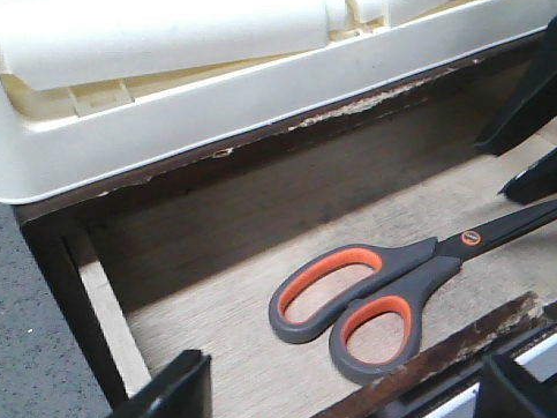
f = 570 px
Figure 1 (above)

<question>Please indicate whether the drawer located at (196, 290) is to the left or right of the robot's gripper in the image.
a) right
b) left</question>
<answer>b</answer>
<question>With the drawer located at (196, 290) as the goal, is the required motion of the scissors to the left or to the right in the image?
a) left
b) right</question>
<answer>a</answer>
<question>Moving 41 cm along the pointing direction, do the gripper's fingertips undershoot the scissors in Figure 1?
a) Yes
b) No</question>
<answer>b</answer>
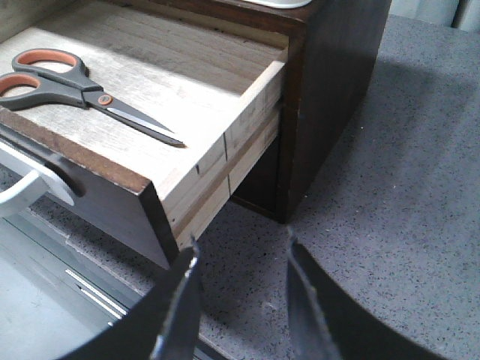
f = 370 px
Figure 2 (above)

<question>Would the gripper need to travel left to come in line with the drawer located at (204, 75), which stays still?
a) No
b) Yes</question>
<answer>b</answer>
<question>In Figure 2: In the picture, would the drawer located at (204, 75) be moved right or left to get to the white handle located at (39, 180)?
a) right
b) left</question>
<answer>b</answer>
